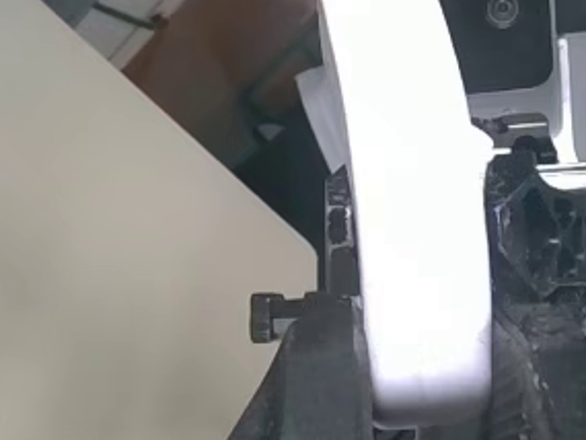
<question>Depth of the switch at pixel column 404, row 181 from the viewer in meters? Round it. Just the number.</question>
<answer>0.09</answer>
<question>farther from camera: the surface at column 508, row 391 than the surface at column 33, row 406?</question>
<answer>no</answer>
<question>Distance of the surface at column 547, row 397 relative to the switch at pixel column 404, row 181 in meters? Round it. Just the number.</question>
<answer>0.03</answer>
